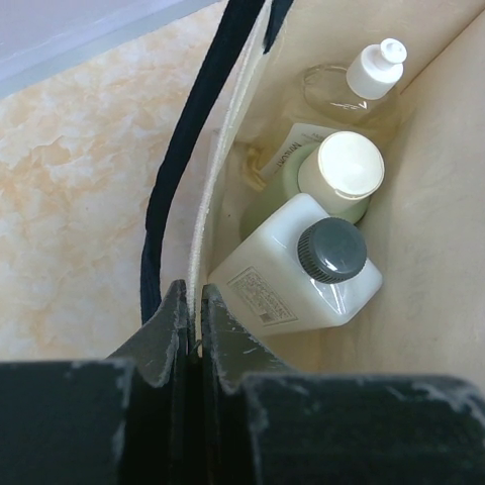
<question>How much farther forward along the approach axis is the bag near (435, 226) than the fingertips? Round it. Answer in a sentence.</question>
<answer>The fingertips would come level with the bag near (435, 226) after a forward move of 7 centimetres.</answer>
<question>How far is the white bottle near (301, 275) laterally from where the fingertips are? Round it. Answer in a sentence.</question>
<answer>The TCP must translate sideways to align with the white bottle near (301, 275), by 6 centimetres to the right.</answer>
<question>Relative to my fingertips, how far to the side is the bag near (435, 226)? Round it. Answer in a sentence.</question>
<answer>To line the gripper up with the bag near (435, 226), it needs to move 13 centimetres to the right.</answer>
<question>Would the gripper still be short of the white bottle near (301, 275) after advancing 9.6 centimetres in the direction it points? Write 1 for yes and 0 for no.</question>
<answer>0</answer>
